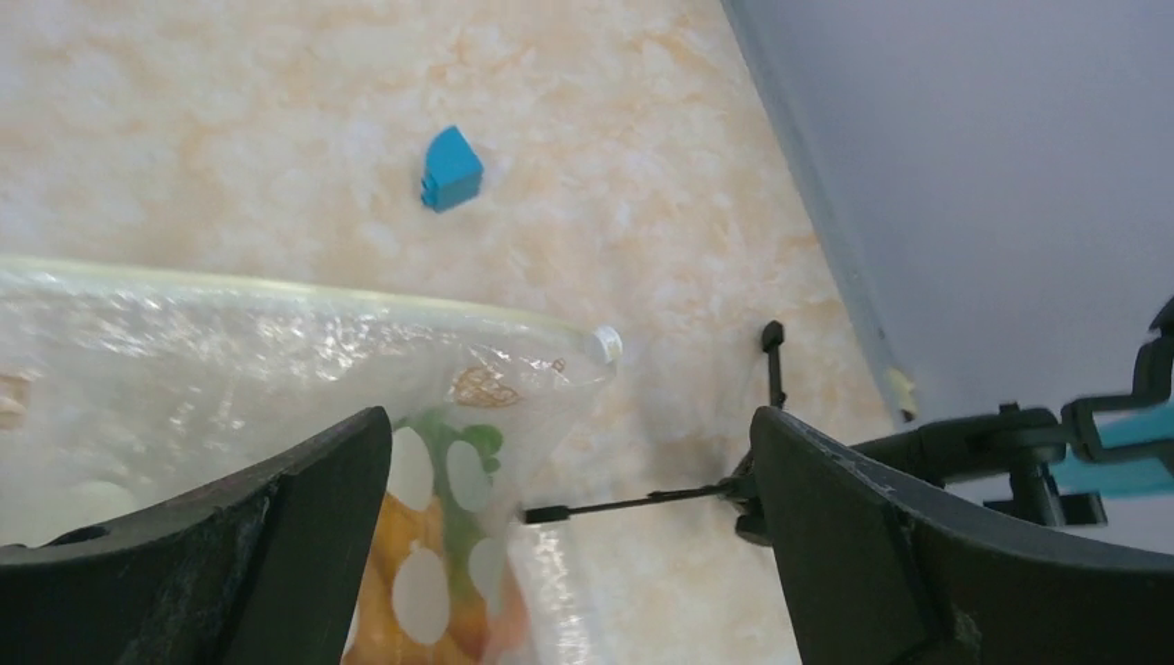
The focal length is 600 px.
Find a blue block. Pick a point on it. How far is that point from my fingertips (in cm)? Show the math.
Where the fingertips would meet: at (571, 419), depth ≈ 14.9 cm
Blue block: at (450, 183), depth ≈ 33.4 cm
Forward = object depth - fingertip depth = 33.4 - 14.9 = 18.5 cm
Right of the fingertips ≈ -7.2 cm
Down from the fingertips ≈ -10.6 cm
Distance = sqrt(forward^2 + right^2 + down^2) = sqrt(18.5^2 + (-7.2)^2 + (-10.6)^2) = 22.5 cm
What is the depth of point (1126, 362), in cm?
32.0
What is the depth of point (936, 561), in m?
0.074
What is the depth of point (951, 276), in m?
0.405
